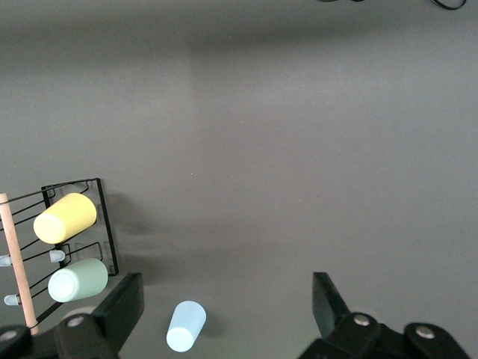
Give your best guess for how wide the yellow cup is. Answer: 6.8 cm
What's the depth of the yellow cup in this frame? Answer: 51.4 cm
